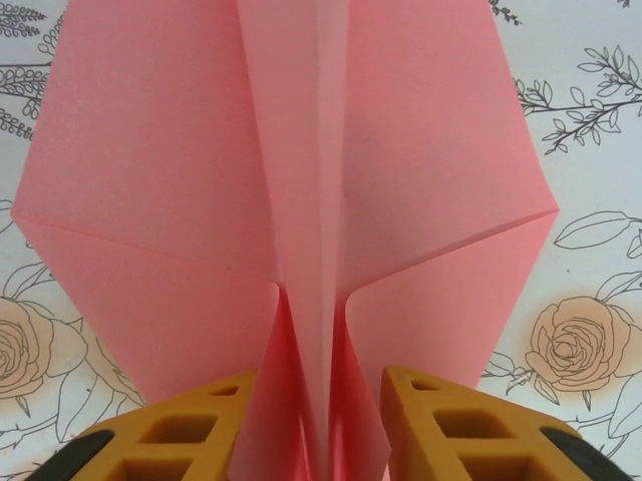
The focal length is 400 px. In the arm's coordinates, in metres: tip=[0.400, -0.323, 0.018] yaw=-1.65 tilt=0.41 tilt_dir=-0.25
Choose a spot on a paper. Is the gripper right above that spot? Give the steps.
Paper: pixel (293, 160)
Where the gripper would land: (324, 387)
Gap right in the picture ≈ -0.006 m
Gap up in the picture ≈ 0.054 m
Picture right, in the arm's axes = (cos(yaw), sin(yaw)) = (cos(-1.65), sin(-1.65)) = (-0.079, -0.997)
Picture up, in the arm's axes = (-sin(yaw), cos(yaw)) = (0.997, -0.079)
Move = gap right · picture right + gap up · picture up = -0.006 · (-0.079, -0.997) + 0.054 · (0.997, -0.079) = (0.054, 0.002) m
Goal = tip + move = (0.400, -0.323) + (0.054, 0.002) = (0.454, -0.321) m
Length of the move = √(0.054² + 0.002²) = 0.054 m
Lined up (within 0.02 m)? 0.054 ≥ 0.02, so no
